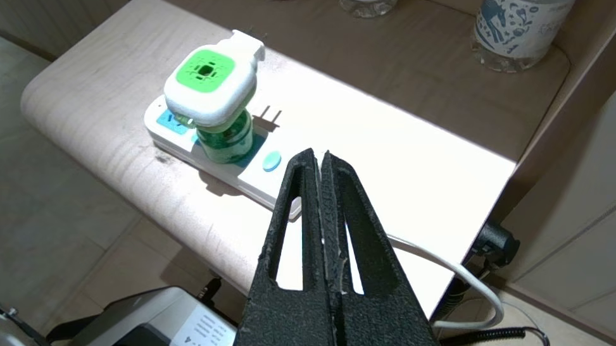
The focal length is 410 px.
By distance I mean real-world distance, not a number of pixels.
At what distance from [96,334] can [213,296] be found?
0.300 m

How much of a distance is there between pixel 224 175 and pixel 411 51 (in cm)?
23.0

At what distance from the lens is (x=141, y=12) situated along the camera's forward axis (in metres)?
0.478

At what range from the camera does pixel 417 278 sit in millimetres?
300

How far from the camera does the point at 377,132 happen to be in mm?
369

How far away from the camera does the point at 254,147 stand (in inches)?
12.98

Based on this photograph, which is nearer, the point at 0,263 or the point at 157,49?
the point at 157,49

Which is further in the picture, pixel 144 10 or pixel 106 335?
pixel 106 335

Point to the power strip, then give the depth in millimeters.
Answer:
[242,181], 322 millimeters

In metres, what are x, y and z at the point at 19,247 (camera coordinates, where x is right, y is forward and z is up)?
(-0.843, 1.138, -0.216)

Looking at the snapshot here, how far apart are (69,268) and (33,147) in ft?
1.647

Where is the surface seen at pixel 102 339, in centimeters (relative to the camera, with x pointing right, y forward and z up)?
(-40.6, 77.8, -33.1)

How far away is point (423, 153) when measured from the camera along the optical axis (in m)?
0.352

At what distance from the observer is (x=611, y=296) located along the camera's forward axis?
2.559 ft

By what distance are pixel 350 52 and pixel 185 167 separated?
204 millimetres

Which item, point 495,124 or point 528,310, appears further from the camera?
point 528,310

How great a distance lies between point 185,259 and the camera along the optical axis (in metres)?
1.093

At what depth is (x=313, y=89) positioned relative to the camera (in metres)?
0.401
